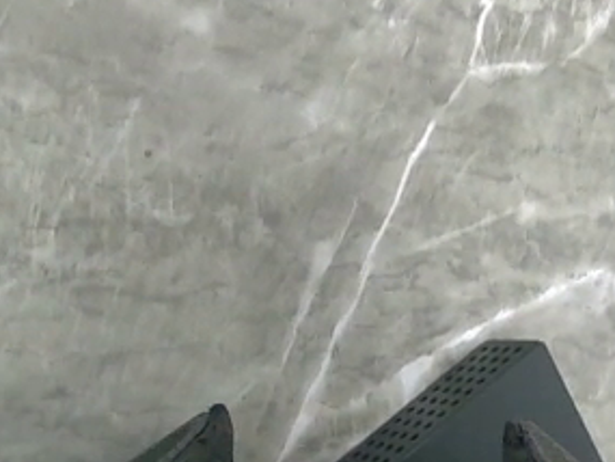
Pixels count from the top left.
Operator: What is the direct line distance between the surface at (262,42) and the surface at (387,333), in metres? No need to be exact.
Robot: 0.08 metres
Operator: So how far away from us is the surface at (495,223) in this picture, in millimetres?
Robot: 252 millimetres
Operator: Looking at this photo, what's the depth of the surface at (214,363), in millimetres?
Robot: 209 millimetres
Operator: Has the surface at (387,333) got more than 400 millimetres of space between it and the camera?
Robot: no
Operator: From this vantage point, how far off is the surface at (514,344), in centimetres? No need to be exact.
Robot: 23 centimetres
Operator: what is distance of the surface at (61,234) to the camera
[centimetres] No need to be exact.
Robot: 20 centimetres
